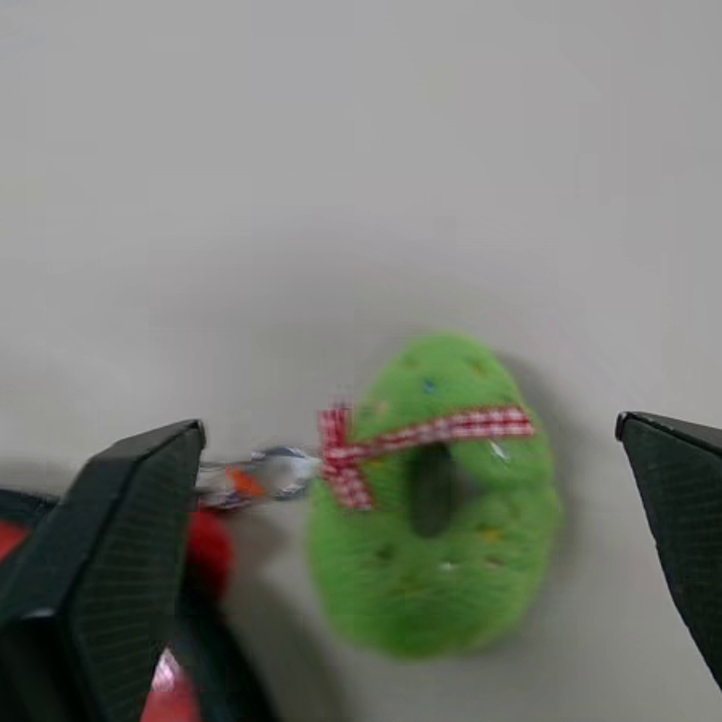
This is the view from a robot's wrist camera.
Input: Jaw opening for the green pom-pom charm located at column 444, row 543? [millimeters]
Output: It's about 59 mm across.
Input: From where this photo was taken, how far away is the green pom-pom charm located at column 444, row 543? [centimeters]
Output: Estimated at 14.0 cm.
